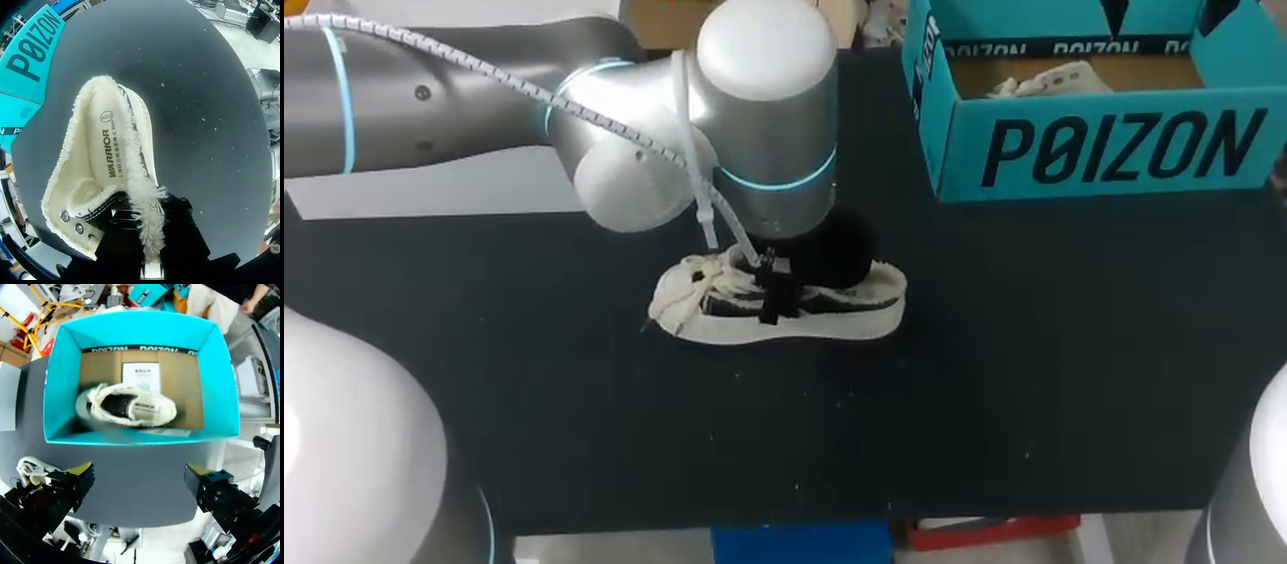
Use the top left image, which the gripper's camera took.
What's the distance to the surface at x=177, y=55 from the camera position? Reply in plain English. The surface at x=177, y=55 appears at a camera distance of 143 millimeters.
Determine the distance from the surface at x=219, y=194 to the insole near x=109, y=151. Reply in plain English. Straight-line distance, the surface at x=219, y=194 to the insole near x=109, y=151: 146 millimeters.
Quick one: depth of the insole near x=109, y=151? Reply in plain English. The camera sees the insole near x=109, y=151 at a depth of 121 millimeters.
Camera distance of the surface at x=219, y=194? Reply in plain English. The surface at x=219, y=194 has a depth from the camera of 125 millimeters.
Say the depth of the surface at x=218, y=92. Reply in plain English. The scene depth at the surface at x=218, y=92 is 130 millimeters.
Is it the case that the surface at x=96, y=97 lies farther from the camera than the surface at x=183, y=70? Nope.
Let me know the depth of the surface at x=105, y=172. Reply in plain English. The surface at x=105, y=172 has a depth from the camera of 118 millimeters.
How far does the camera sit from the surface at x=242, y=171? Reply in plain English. The picture puts the surface at x=242, y=171 at a depth of 119 millimeters.
